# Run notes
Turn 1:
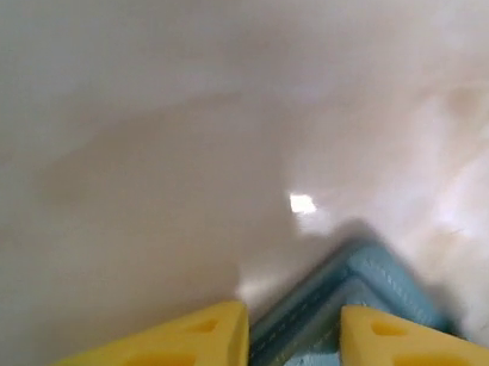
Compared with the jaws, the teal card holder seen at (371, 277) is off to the right.
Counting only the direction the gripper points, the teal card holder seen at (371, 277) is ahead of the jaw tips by 0.6 inches.
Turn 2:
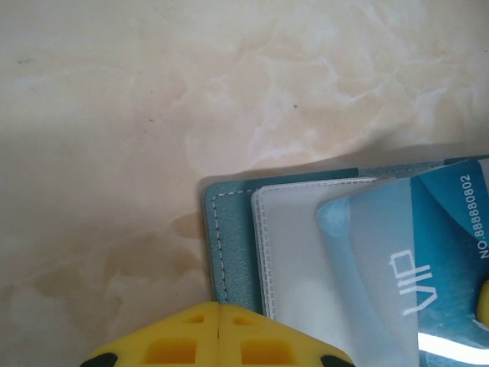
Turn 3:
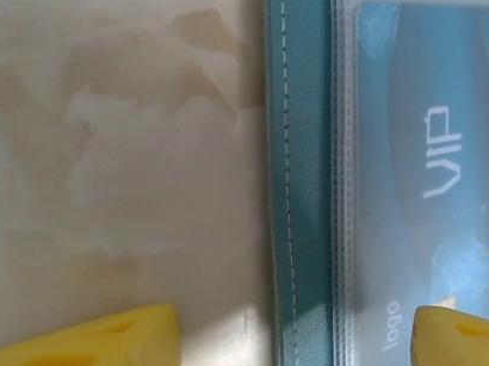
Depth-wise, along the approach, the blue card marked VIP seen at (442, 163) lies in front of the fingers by 1.1 inches.
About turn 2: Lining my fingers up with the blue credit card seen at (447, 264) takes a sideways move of 2.9 inches right.
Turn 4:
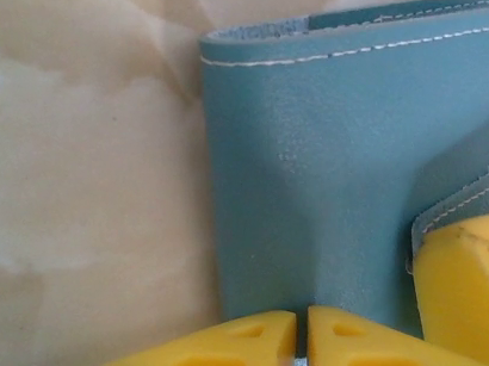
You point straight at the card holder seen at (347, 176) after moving 0.4 inches right and 1.3 inches up.
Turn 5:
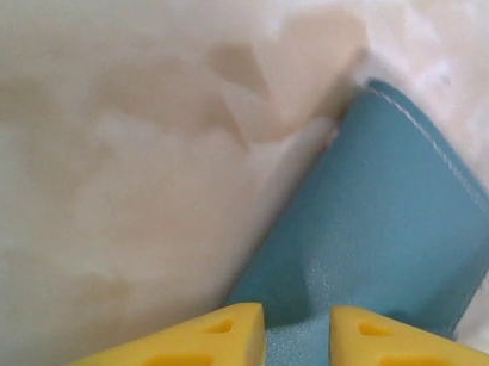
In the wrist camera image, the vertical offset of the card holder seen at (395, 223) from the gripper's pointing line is 0.1 inches up.
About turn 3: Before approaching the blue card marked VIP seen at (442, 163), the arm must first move 1.3 inches right and 0.9 inches up.
